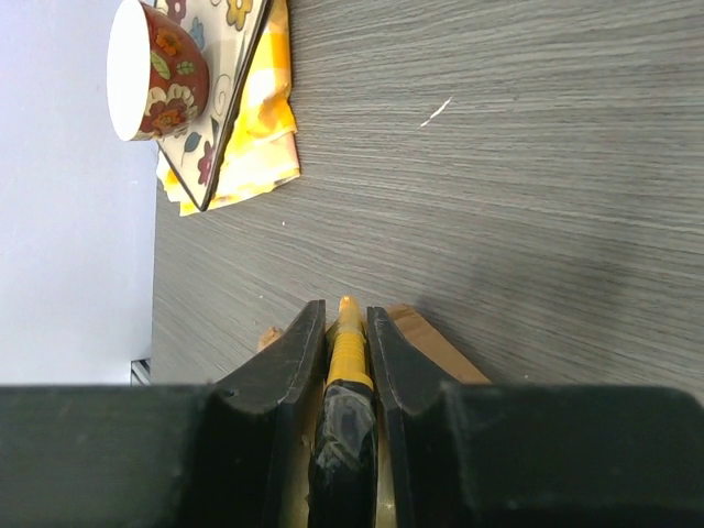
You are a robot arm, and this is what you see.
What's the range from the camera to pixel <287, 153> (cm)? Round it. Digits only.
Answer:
33
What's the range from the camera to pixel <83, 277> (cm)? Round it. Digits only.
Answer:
58
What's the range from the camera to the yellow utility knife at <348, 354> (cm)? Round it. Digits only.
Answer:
10
